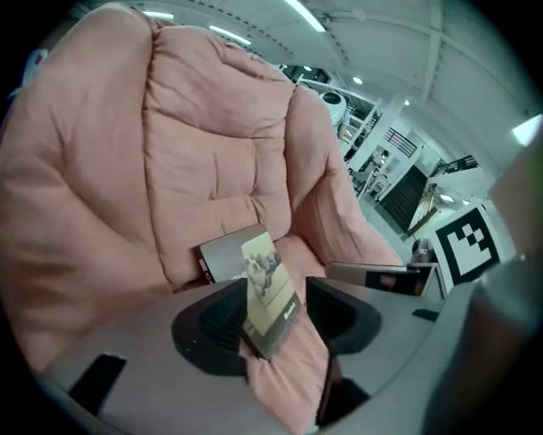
- depth at the book located at (267, 289) (cm): 23.1
- the spot at pixel (253, 318) z distance from camera (cm): 18.2
- the spot at pixel (200, 208) depth estimate (cm): 21.6
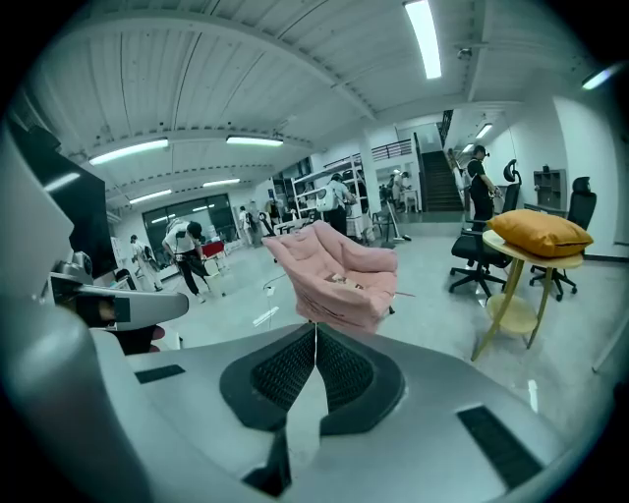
- depth at the book located at (339, 278) (cm): 99.5
- the spot at pixel (246, 192) z distance from camera (cm): 546.3
- the spot at pixel (400, 306) depth estimate (cm): 121.8
